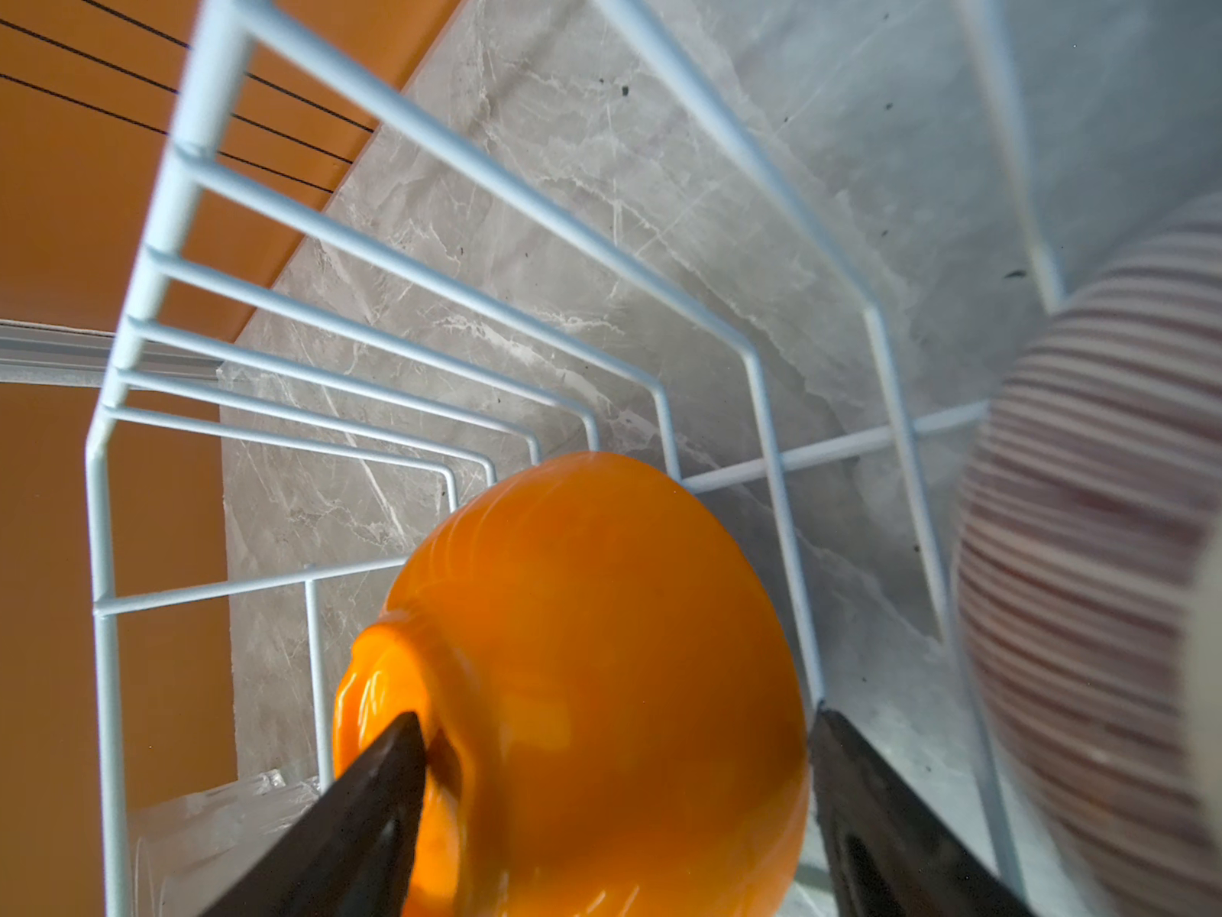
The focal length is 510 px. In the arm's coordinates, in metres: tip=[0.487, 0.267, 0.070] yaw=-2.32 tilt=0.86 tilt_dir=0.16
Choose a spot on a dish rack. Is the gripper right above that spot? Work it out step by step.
Dish rack: pixel (211, 78)
Spot straight below the gripper: (614, 738)
Offset right in the image ~ -0.005 m
Offset up in the image ~ 0.088 m
Image right, in the arm's axes = (cos(yaw), sin(yaw)) = (cos(-2.32), sin(-2.32)) = (-0.681, -0.732)
Image up, in the arm's axes = (-sin(yaw), cos(yaw)) = (0.732, -0.681)
Move = offset right * image right + offset up * image up = -0.005 * (-0.681, -0.732) + 0.088 * (0.732, -0.681) = (0.068, -0.056) m
Goal = tip + move = (0.487, 0.267) + (0.068, -0.056) = (0.555, 0.211) m
Distance to move = sqrt(0.068**2 + (-0.056)**2) = 0.088 m
Lined up (within 0.02 m)? 0.088 >= 0.02, so no
